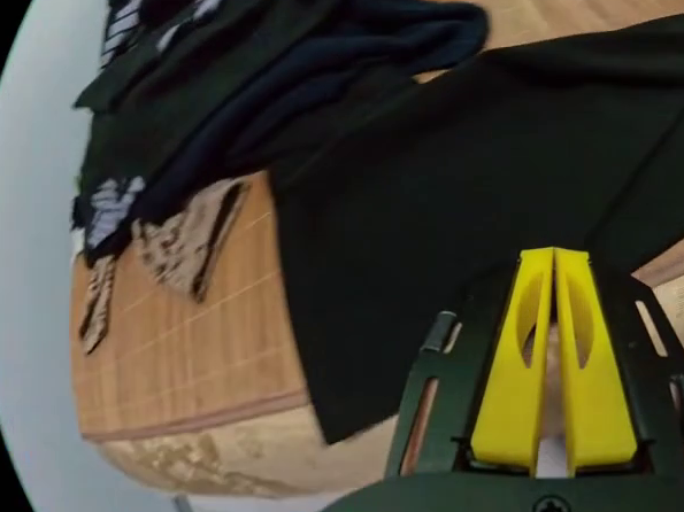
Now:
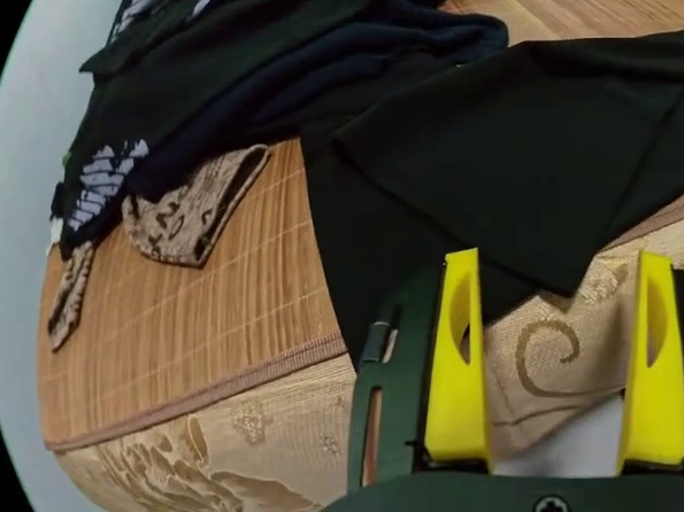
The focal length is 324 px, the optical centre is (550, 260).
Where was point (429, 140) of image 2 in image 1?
[380, 186]
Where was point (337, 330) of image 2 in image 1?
[302, 383]
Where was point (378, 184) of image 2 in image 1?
[332, 239]
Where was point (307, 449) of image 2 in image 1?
[294, 466]
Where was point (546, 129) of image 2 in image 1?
[505, 168]
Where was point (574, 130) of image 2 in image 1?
[537, 168]
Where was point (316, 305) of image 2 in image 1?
[287, 359]
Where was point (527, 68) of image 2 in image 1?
[494, 83]
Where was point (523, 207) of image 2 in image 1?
[465, 274]
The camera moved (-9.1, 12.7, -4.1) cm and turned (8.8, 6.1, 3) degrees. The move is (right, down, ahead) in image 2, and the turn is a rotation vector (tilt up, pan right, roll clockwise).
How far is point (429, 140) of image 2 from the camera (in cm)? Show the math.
In image 1: (380, 186)
Lens distortion: too large to triangulate
Depth by eye ≈ 37.8 cm
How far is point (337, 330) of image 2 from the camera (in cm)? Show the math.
In image 1: (302, 383)
Lens distortion: too large to triangulate
Depth by eye ≈ 26.8 cm
